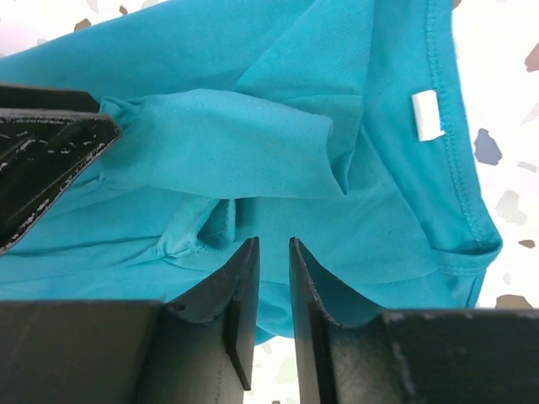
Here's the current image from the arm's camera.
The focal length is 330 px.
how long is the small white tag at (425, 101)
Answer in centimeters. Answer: Roughly 2.5cm.
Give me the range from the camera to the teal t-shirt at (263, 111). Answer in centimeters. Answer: Approximately 16.4cm.
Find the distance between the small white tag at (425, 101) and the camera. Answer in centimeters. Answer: Close to 17.4cm.
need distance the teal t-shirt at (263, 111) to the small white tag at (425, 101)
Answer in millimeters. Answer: Roughly 86mm.
